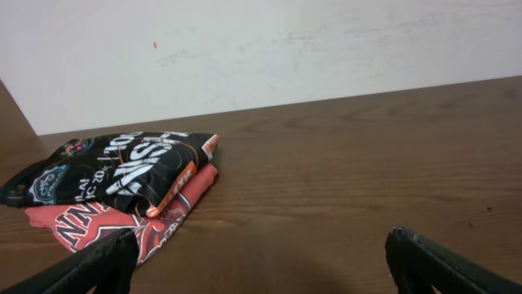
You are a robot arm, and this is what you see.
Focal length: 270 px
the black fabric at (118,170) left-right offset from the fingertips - 171 mm to the left
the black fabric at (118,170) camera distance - 311 mm
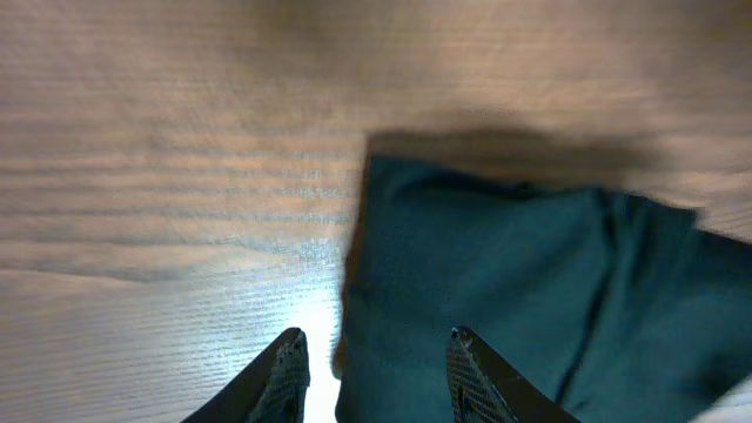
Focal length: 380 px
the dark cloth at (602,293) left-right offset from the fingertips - 109 mm to the right
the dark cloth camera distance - 184 mm
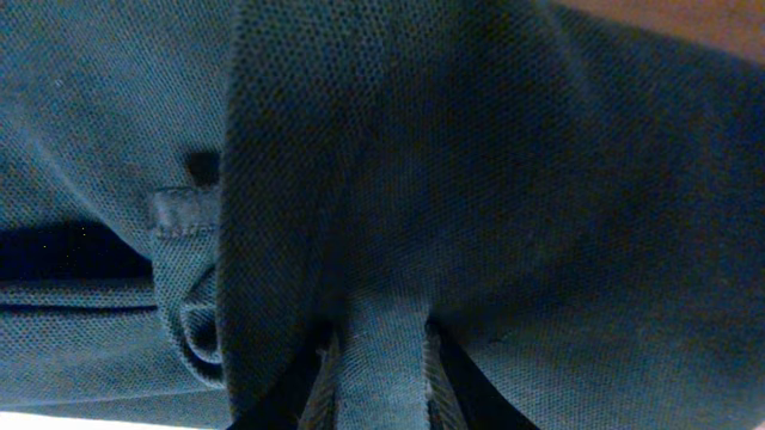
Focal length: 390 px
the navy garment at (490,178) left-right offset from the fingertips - 25 mm to the right
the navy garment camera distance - 87 mm
